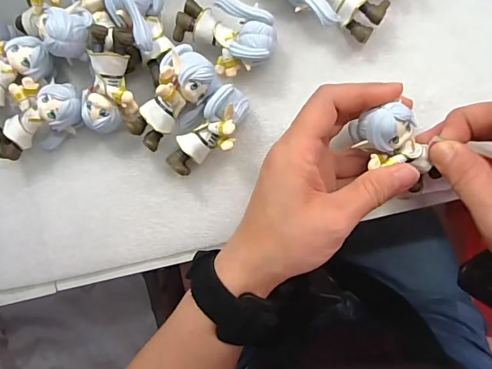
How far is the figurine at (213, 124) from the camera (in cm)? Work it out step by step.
Opposite edges: (243, 95), (175, 172)
Actual size ≈ 6.5 cm
Size in pixels = sqrt((243 - 175)^2 + (172 - 95)^2) = 103 px
Focal length ≈ 410 px
Distance from the camera = focal length * actual size / size in pixels = 410 * 6.5 / 103 = 25.9 cm
